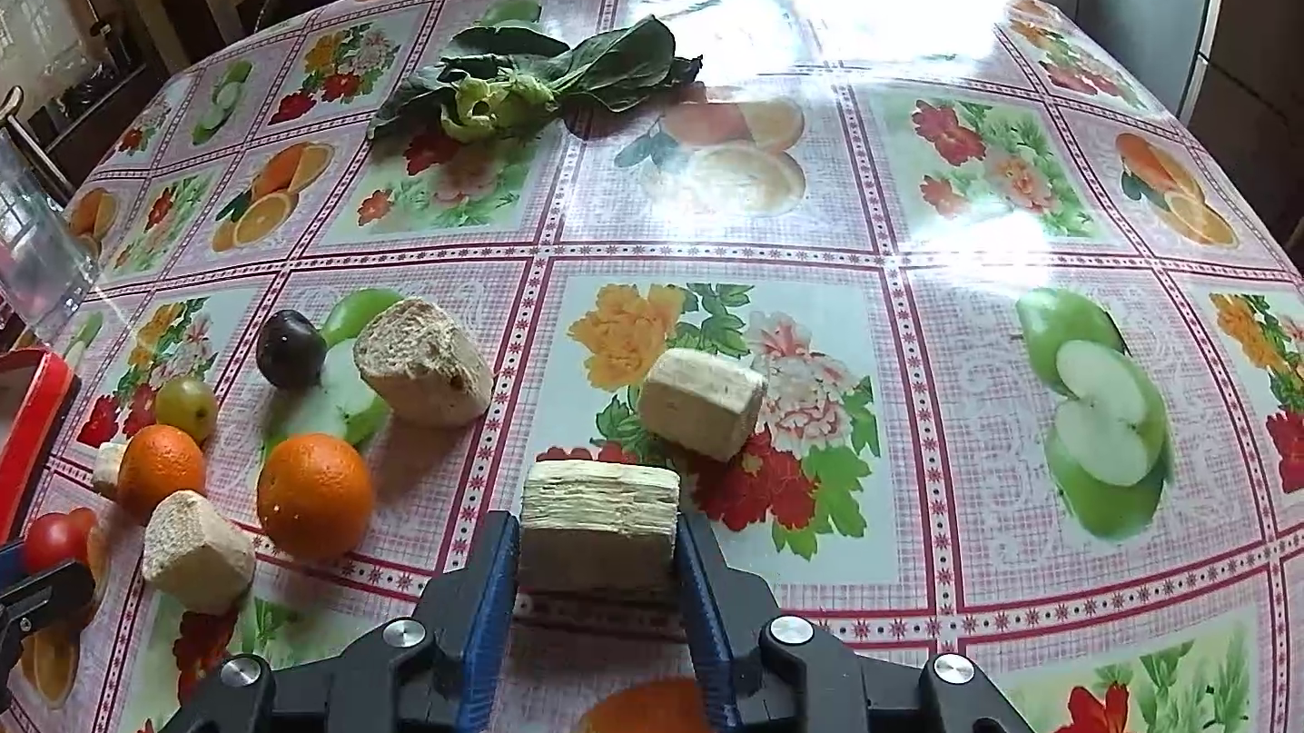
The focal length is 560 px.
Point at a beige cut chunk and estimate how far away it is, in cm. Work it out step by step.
Location: (419, 358)
Opposite edges: (387, 402), (465, 333)
Size in the image = sqrt((465 - 387)^2 + (402 - 333)^2) = 104 px
Physical size ≈ 2.9 cm
Distance = focal length * physical size / size in the image = 560 * 2.9 / 104 = 15.6 cm
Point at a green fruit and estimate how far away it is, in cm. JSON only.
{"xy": [186, 402], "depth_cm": 16.2}
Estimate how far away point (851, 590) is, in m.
0.116
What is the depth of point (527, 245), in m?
0.203
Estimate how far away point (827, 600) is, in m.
0.116
